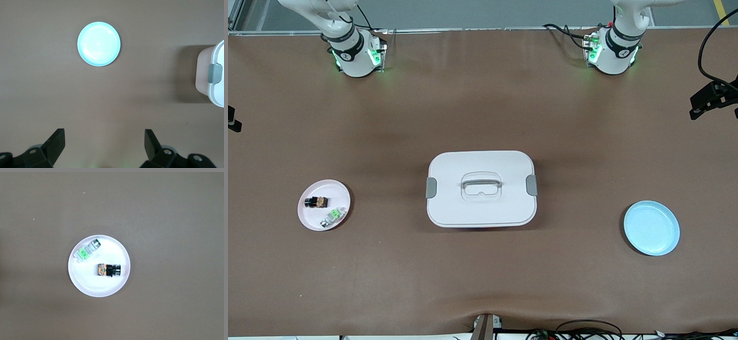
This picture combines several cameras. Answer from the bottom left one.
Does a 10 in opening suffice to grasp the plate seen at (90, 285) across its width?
Yes
